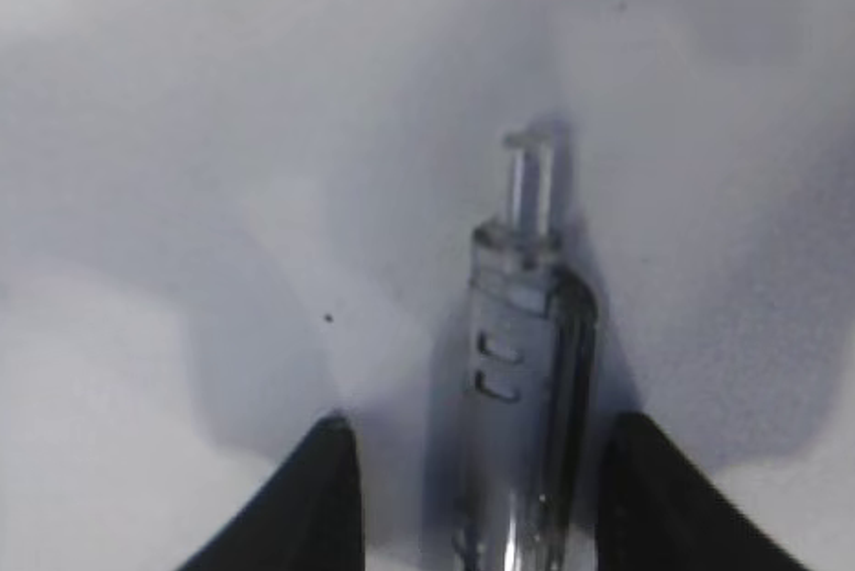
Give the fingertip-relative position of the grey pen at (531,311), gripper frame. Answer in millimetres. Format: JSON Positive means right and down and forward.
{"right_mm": 6, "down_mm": -24, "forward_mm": -7}
